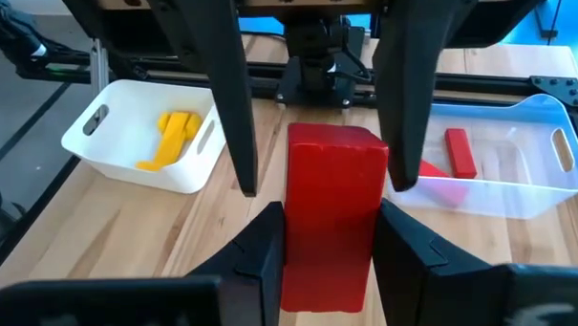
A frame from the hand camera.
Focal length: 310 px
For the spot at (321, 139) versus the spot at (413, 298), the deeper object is the spot at (321, 139).
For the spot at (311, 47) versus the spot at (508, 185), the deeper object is the spot at (311, 47).
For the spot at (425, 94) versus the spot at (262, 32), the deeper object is the spot at (262, 32).
